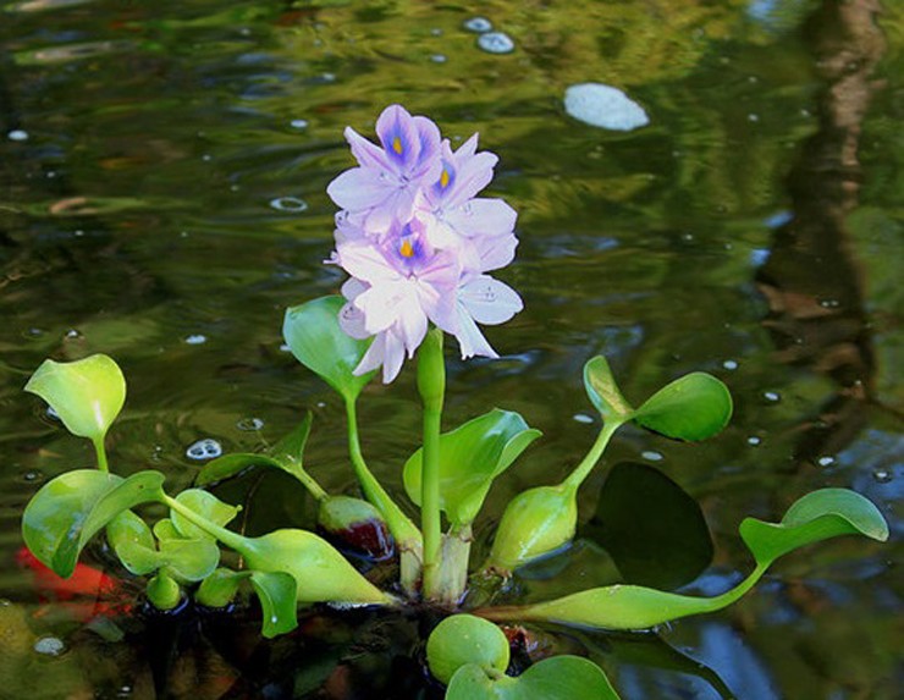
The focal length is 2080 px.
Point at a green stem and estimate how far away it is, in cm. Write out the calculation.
Pixel: (430, 456)
Opposite edges: (433, 329), (433, 597)
Apparent size = 597 - 329 = 268 px
Physical size: about 11.5 cm
Depth = focal length * physical size / apparent size = 2080 * 11.5 / 268 = 89.3 cm
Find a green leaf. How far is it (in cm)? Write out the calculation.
Pixel: (672, 606)
Opposite edges: (489, 617), (877, 511)
Apparent size = sqrt((877 - 489)^2 + (617 - 511)^2) = 402 px
Physical size: about 17.4 cm
Depth = focal length * physical size / apparent size = 2080 * 17.4 / 402 = 90.0 cm
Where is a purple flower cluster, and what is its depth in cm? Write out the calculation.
Pixel: (419, 242)
Opposite edges: (395, 376), (402, 108)
Apparent size = sqrt((402 - 395)^2 + (376 - 108)^2) = 268 px
Physical size: about 10.7 cm
Depth = focal length * physical size / apparent size = 2080 * 10.7 / 268 = 83.0 cm
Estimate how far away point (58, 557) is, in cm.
84.3
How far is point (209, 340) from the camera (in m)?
1.194
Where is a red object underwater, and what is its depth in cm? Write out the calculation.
Pixel: (77, 589)
Opposite edges: (16, 562), (130, 608)
Apparent size = sqrt((130 - 16)^2 + (608 - 562)^2) = 123 px
Physical size: about 5.7 cm
Depth = focal length * physical size / apparent size = 2080 * 5.7 / 123 = 96.4 cm
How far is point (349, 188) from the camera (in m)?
0.825
